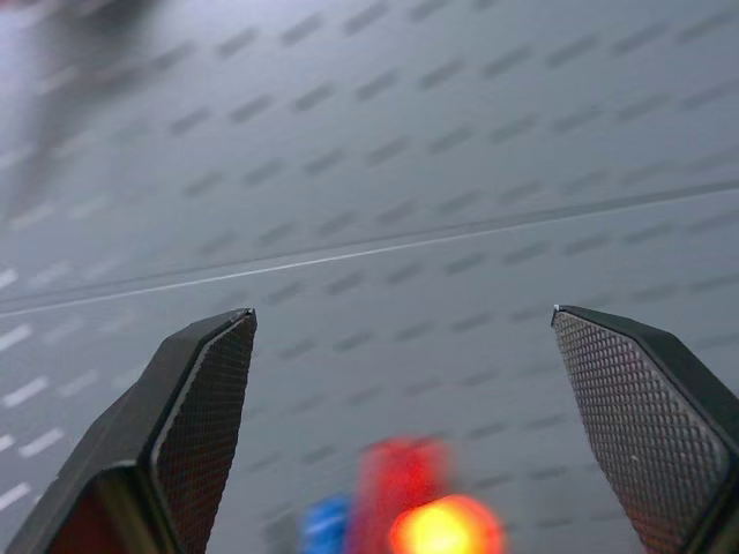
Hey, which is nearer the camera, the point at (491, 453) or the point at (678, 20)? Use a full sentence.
Depth-wise, of the point at (491, 453) and the point at (678, 20), the nearer is the point at (678, 20).
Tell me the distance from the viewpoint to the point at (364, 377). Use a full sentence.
The range from the camera to the point at (364, 377) is 0.268m.
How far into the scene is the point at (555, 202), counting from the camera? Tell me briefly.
The camera is separated from the point at (555, 202) by 0.244m.
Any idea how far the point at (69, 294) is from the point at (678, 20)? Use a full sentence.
Between the point at (69, 294) and the point at (678, 20), the distance is 0.361m.
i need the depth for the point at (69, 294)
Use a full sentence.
Along the camera's viewing axis, the point at (69, 294) is 0.267m out.
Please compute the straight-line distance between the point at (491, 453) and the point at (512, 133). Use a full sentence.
The straight-line distance between the point at (491, 453) and the point at (512, 133) is 0.185m.
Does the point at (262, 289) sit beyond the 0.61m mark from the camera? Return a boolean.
False
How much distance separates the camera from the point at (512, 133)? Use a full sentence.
Along the camera's viewing axis, the point at (512, 133) is 0.237m out.
